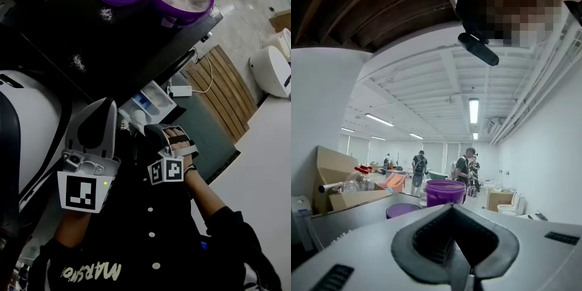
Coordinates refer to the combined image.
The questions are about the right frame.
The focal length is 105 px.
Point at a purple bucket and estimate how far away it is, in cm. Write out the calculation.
Position in the image: (445, 192)
Opposite edges: (425, 193), (464, 193)
Apparent span = 464 − 425 = 39 px
Actual span ≈ 13.9 cm
Depth = focal length × actual span / apparent span = 105 × 13.9 / 39 = 37.4 cm
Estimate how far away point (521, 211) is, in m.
1.96
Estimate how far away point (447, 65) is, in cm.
121.8
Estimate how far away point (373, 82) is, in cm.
162.0
